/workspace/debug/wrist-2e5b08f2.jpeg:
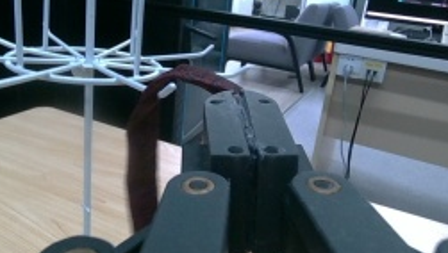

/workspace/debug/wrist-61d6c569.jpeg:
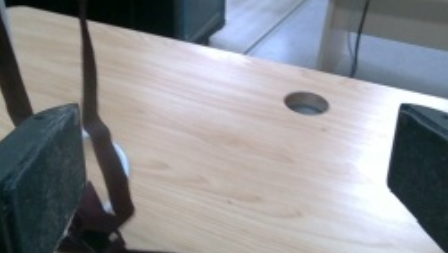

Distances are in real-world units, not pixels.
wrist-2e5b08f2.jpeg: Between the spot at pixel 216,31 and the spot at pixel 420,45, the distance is 1.06 m.
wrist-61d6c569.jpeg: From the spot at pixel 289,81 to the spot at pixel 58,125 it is 0.41 m.
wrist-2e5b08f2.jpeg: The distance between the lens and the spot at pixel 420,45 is 1.05 m.
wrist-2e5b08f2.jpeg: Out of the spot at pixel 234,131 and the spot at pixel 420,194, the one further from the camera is the spot at pixel 420,194.
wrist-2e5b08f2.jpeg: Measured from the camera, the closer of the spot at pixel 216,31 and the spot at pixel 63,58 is the spot at pixel 63,58.
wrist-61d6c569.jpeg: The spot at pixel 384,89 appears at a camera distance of 0.47 m.
